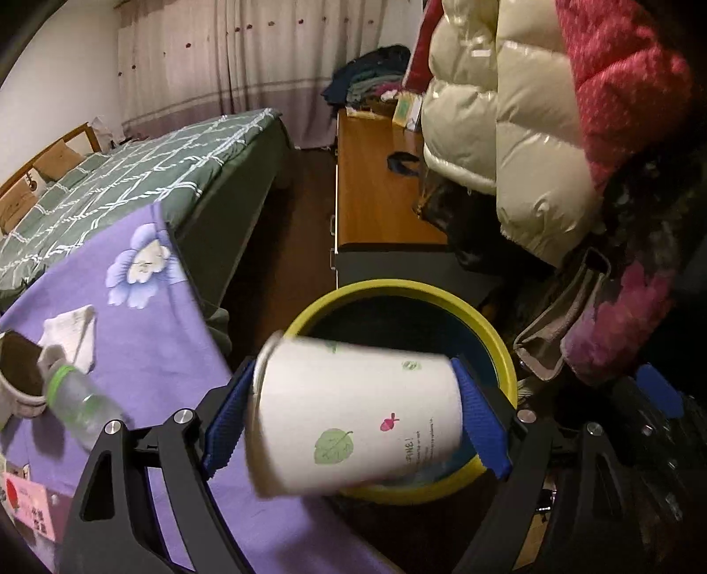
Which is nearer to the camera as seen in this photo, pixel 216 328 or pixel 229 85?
pixel 216 328

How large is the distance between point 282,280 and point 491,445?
1288 millimetres

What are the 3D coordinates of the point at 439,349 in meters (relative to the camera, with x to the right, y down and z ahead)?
(0.110, 0.073, 0.322)

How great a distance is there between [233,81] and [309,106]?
846mm

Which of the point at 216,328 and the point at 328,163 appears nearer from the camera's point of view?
the point at 216,328

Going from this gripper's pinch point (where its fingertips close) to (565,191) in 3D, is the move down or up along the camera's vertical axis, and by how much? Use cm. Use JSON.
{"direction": "up", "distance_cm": 12.1}

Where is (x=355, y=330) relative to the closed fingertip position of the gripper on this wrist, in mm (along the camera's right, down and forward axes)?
(6, 12, 190)

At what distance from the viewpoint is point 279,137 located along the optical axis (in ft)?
5.298

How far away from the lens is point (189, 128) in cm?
148.3

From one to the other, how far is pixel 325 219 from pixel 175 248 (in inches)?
57.27

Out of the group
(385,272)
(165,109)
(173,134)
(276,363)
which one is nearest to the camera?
(276,363)

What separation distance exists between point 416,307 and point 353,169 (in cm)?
65.2

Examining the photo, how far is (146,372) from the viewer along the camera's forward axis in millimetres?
164

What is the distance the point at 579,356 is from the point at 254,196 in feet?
4.361

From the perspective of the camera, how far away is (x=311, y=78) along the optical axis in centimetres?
195.9

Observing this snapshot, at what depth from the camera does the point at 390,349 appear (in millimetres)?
348

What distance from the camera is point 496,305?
0.447 m

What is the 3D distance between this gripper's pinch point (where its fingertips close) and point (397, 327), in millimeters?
207

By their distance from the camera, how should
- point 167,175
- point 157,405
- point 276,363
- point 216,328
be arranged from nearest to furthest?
point 276,363 → point 157,405 → point 216,328 → point 167,175

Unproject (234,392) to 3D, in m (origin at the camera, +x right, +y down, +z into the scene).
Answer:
(-0.041, 0.036, 0.085)

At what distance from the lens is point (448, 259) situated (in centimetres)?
57.0

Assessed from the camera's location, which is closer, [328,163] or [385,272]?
[385,272]

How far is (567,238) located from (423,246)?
0.368 m

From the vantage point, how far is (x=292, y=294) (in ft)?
4.064

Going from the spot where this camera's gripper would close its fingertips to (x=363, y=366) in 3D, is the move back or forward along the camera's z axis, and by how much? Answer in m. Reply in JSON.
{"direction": "back", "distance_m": 0.028}

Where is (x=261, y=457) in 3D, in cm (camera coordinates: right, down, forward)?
(-3.3, 6.1, 8.2)

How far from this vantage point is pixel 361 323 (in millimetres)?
318
